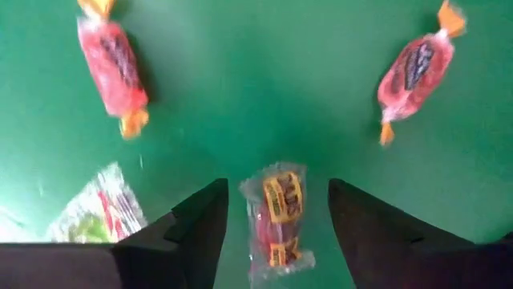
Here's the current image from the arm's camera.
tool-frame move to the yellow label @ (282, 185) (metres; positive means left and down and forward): [-0.001, -0.001, 0.004]
